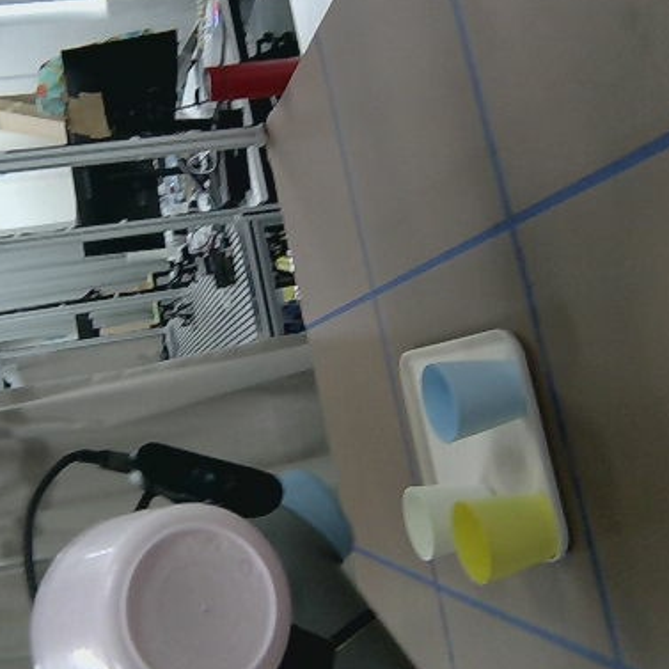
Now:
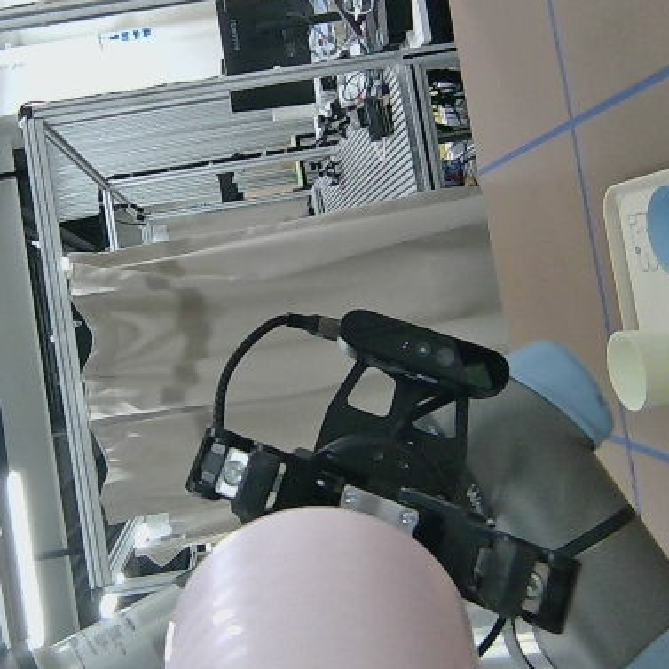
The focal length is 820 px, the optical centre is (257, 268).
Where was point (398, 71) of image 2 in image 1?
[238, 227]
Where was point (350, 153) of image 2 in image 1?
[199, 297]
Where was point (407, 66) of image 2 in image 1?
[246, 222]
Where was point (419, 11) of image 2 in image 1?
[256, 175]
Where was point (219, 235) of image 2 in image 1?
[64, 382]
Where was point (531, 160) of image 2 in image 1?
[345, 322]
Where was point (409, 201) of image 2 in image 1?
[249, 348]
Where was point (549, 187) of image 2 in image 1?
[360, 347]
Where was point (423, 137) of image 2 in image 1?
[262, 287]
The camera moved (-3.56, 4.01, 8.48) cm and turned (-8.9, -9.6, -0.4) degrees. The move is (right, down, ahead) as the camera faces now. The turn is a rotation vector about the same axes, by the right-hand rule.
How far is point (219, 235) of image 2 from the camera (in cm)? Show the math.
Match in image 1: (64, 382)
Lens distortion: small
Without the rotation = (64, 382) rotated by (8.9, 9.6, 0.4) degrees = (206, 252)
Shift in y = 252 − 235 = 17 px
Pixels from centre = 252 − 268 = -16 px
Depth = (focal length × move down − pixels from centre × move ahead) / shift = (820 × 4.01 − (-16) × 8.48) / 17 = (3288.2 − (-135.68)) / 17 = 3423.88 / 17 = 201.4 cm
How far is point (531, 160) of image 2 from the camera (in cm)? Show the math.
Match in image 1: (345, 322)
Lens distortion: small
Without the rotation = (345, 322) rotated by (8.9, 9.6, 0.4) degrees = (489, 195)
Shift in x = 489 − 531 = -42 px
Pixels from centre = 489 − 257 = 232 px
Depth = (focal length × move right − pixels from centre × move ahead) / shift = (820 × (-3.56) − 232 × 8.48) / (-42) = (-2919.2 − 1967.36) / (-42) = -4886.56 / (-42) = 116.3 cm
